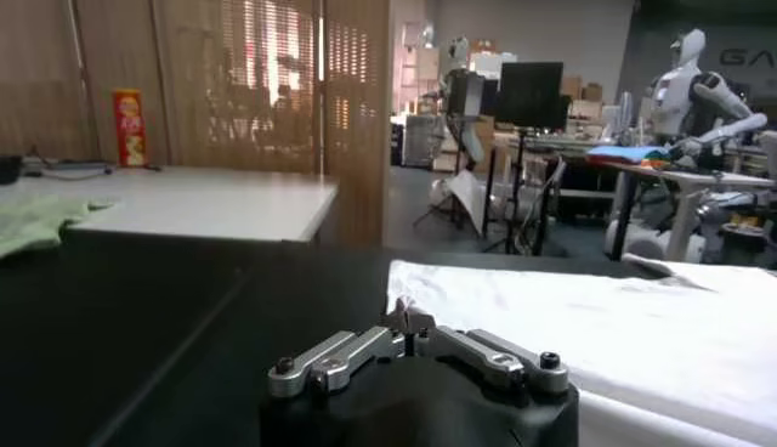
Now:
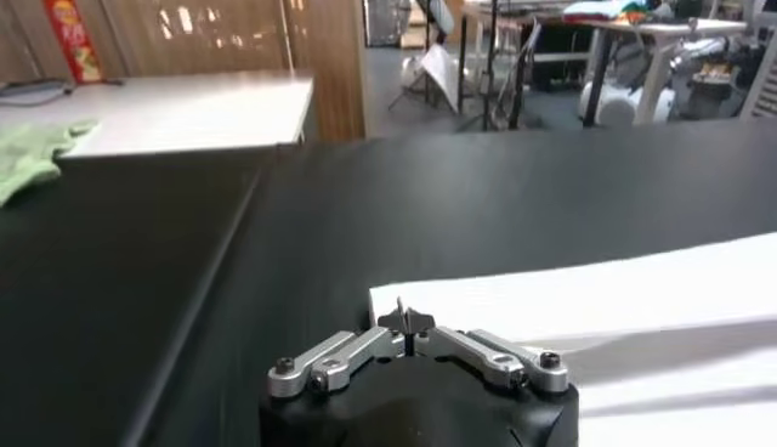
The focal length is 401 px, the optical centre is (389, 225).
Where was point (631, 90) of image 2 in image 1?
[659, 232]
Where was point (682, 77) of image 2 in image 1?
[712, 225]
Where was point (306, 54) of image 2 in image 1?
[337, 163]
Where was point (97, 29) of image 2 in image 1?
[154, 124]
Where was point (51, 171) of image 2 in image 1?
[51, 239]
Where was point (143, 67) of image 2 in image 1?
[186, 159]
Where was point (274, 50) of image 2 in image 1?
[309, 159]
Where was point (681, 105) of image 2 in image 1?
[713, 252]
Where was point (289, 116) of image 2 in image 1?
[305, 215]
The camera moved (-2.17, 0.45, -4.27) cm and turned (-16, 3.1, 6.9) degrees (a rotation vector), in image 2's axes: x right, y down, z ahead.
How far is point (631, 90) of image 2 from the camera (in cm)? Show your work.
Match in image 1: (659, 232)
Lens distortion: small
Corrected for the turn = (659, 232) rotated by (16, -3.1, -6.9) degrees = (632, 87)
Disparity in y = 87 − 90 = -3 px, too small to triangulate
Estimated depth ≈ 264.3 cm
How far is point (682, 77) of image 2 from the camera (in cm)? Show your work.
Match in image 1: (712, 225)
Lens distortion: small
Corrected for the turn = (712, 225) rotated by (16, -3.1, -6.9) degrees = (684, 74)
Disparity in y = 74 − 77 = -3 px, too small to triangulate
Estimated depth ≈ 284.6 cm
